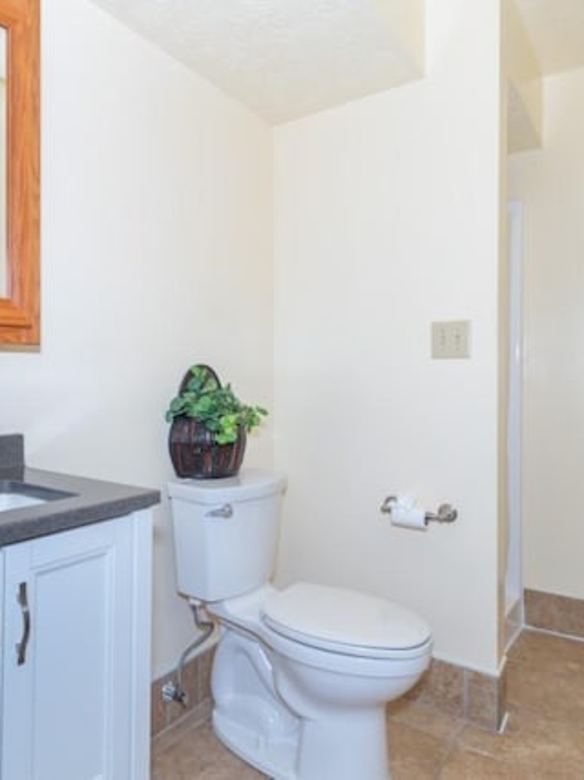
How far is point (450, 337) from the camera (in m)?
1.859
